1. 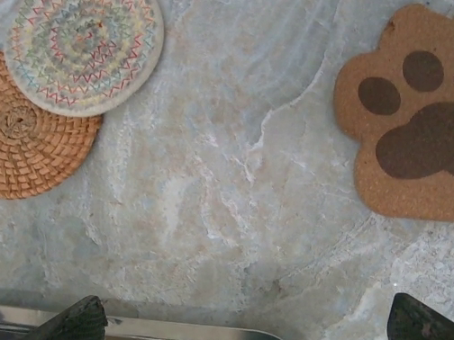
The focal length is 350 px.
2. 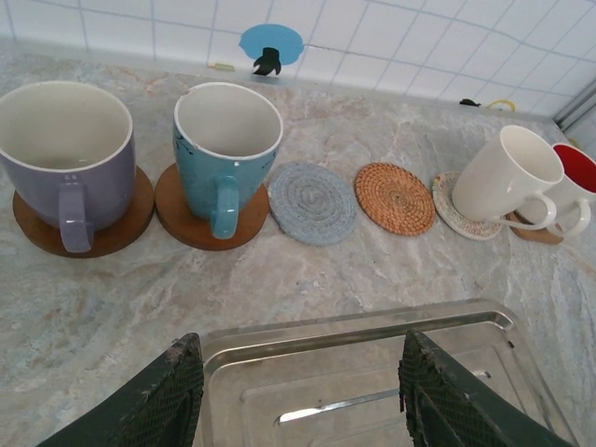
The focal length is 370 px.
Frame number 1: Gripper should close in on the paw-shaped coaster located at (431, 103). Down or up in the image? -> up
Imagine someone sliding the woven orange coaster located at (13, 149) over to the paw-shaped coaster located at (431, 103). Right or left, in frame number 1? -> right
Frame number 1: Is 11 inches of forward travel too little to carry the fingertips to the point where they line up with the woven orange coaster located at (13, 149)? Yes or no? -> no
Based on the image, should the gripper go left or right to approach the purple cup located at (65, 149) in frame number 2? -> left
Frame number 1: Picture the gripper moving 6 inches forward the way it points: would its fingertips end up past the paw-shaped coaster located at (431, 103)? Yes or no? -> yes
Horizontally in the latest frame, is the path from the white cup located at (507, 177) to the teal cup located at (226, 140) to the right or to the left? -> left
